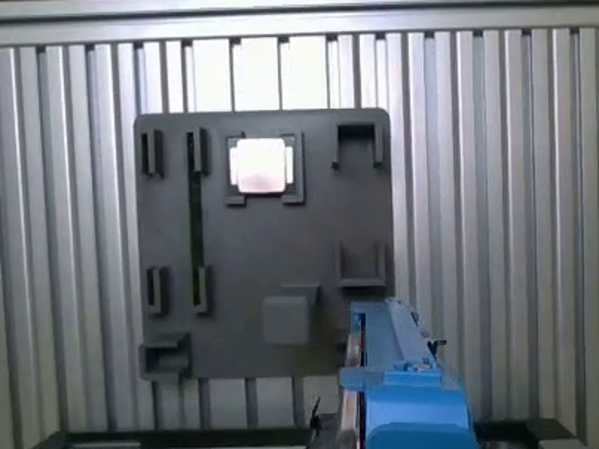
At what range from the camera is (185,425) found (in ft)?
1.584

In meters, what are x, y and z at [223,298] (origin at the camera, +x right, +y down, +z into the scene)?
(-0.060, 0.060, 0.476)

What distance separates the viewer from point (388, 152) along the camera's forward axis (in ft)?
1.557

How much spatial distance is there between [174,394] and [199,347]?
0.047 m

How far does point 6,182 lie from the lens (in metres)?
0.497

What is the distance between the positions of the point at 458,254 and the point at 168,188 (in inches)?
9.43

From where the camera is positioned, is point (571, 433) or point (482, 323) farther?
point (482, 323)

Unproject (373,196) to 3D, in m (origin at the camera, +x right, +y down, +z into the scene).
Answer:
(0.060, -0.022, 0.471)

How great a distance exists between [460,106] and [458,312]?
16.8 centimetres

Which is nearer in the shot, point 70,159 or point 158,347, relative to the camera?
point 158,347

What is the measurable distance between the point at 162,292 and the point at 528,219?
0.300m

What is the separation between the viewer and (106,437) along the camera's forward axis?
48.0cm

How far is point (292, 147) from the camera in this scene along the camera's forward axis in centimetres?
46.3

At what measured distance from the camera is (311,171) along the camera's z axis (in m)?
0.474

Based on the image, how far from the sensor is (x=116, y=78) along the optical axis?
0.495 m

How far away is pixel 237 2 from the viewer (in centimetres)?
48.8

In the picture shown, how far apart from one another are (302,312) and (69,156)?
0.267 m

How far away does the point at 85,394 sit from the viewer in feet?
1.600

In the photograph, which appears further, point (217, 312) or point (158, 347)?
point (217, 312)

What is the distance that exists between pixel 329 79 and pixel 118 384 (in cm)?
30.3

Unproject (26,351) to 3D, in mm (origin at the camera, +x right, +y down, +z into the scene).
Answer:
(-224, 105, 491)
